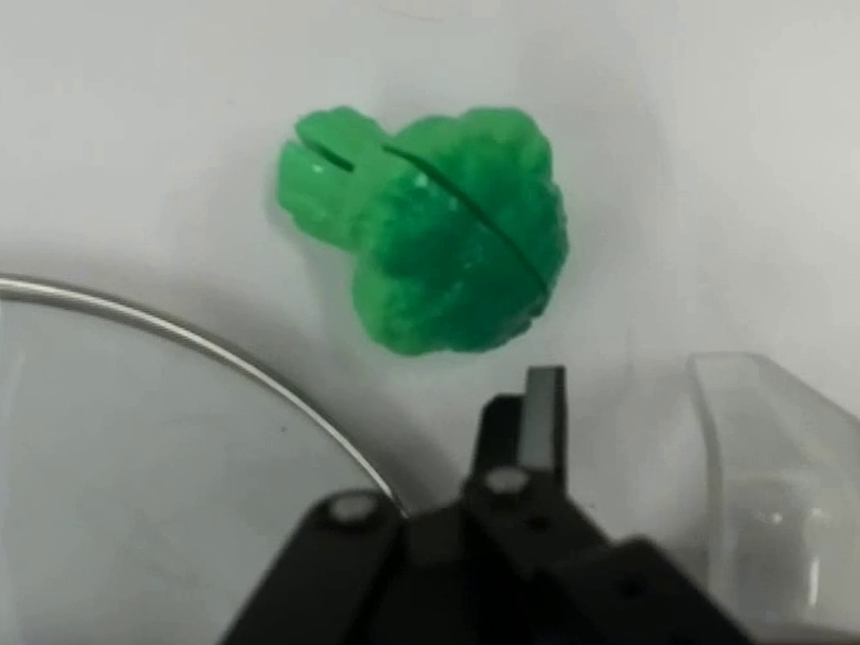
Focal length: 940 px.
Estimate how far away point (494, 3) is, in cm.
21.3
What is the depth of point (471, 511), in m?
0.117
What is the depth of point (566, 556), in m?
0.102
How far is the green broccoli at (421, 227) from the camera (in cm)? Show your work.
Physical span ≈ 4.3 cm
Opposite edges: (421, 119), (421, 355)
Apparent span = 355 - 119 = 236 px
Distance = focal length * physical span / apparent span = 940 * 4.3 / 236 = 17.1 cm
